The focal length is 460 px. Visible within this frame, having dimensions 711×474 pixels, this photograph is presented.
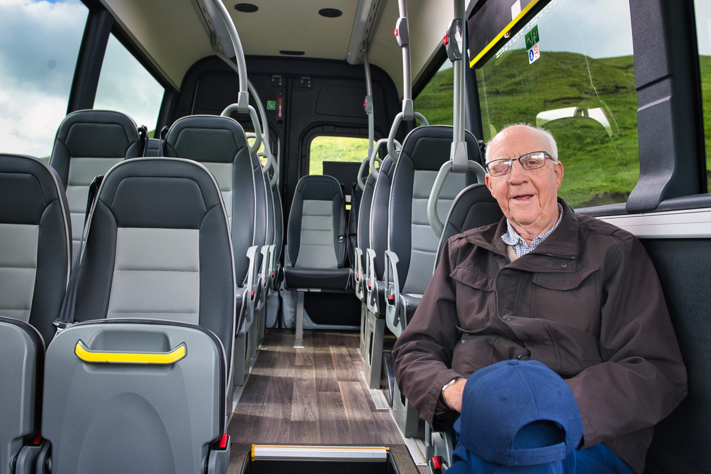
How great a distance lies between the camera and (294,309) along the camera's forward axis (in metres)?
4.87

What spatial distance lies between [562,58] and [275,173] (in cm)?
250

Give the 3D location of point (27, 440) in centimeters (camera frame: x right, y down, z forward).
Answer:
(-86, 53, 121)

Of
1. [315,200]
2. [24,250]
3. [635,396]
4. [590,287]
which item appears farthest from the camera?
[315,200]

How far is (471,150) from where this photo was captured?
2.46 m

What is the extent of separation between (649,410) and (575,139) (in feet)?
5.07

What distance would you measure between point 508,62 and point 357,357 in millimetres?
2439

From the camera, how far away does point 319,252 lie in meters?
4.75

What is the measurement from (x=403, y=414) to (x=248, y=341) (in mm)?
1255

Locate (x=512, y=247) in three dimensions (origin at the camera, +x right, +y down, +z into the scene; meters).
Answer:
(0.47, 0.03, 1.37)

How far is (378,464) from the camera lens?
1.75m

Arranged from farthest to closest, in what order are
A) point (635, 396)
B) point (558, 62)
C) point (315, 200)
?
point (315, 200), point (558, 62), point (635, 396)

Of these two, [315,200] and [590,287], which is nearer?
[590,287]

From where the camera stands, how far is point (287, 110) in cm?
526

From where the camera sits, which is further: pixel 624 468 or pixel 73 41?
pixel 73 41

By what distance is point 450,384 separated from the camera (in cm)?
109

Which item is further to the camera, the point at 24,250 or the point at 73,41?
the point at 73,41

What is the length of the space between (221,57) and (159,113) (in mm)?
1199

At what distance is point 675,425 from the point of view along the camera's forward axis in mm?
1106

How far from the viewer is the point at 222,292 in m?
1.44

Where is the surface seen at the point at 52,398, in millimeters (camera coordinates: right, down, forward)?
(-757, 403, 1152)

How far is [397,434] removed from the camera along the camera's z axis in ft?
7.37

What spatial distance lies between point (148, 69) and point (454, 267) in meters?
4.18
